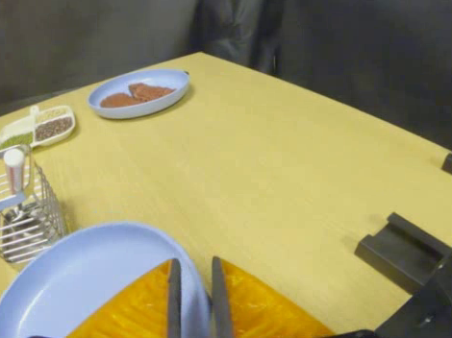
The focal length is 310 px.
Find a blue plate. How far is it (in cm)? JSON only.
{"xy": [157, 77], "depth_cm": 62.9}
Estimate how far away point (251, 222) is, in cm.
29.3
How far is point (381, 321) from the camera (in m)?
0.172
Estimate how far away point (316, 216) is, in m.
0.286
